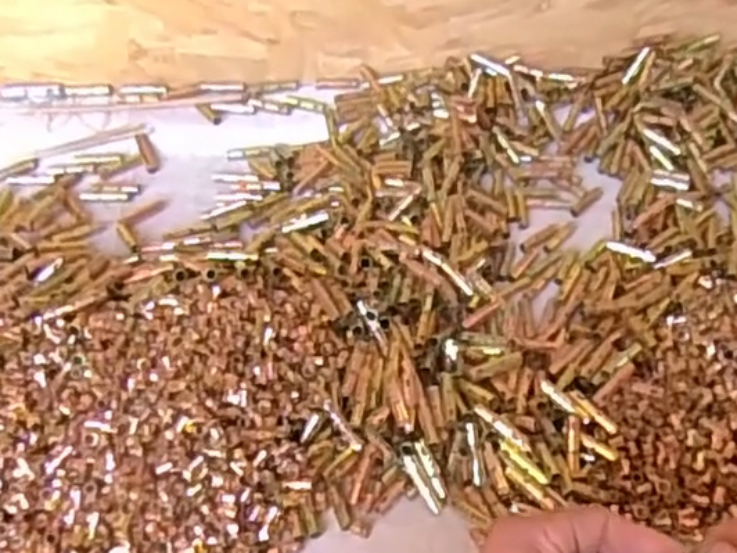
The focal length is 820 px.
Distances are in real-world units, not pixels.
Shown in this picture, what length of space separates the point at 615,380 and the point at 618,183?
23.2 centimetres

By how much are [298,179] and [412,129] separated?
0.109 meters

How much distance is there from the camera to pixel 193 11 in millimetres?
760

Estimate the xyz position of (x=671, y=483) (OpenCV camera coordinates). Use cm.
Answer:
(19.4, 13.3, 50.8)

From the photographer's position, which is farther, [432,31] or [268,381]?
[432,31]

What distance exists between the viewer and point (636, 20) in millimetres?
773

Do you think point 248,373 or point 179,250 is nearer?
point 248,373

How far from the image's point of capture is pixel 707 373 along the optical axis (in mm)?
544

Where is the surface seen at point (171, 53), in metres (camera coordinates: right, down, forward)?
(-0.180, -0.205, 0.794)

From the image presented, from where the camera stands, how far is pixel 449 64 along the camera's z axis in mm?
798

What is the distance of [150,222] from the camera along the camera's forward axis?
2.363ft

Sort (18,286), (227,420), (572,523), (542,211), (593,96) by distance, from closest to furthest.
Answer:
(572,523), (227,420), (18,286), (542,211), (593,96)

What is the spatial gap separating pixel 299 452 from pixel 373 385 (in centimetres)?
6.5

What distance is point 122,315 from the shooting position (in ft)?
1.998

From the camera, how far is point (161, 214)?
2.386 ft

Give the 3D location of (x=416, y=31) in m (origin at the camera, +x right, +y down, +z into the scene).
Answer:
(0.046, -0.230, 0.786)

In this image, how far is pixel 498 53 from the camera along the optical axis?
794mm

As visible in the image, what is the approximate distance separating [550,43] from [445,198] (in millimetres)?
220

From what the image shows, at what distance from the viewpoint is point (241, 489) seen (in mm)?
511

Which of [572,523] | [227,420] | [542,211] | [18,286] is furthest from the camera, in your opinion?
[542,211]

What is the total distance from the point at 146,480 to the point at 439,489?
181mm

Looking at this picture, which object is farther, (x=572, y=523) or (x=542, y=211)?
(x=542, y=211)

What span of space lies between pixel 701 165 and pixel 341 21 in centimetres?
35.1
